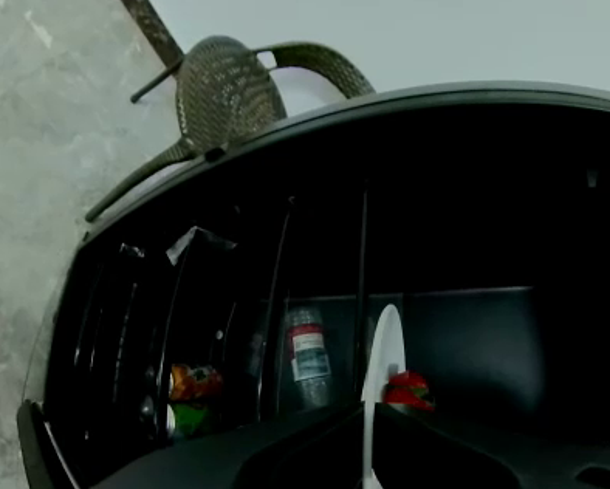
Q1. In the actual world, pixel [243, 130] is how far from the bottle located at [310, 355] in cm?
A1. Approximately 47.0 cm

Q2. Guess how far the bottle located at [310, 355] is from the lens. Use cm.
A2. Approximately 35.0 cm

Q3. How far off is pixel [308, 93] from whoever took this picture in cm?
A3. Approximately 70.0 cm

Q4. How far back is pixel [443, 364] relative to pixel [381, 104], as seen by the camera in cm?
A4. Approximately 11.7 cm

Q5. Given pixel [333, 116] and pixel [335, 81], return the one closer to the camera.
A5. Pixel [333, 116]

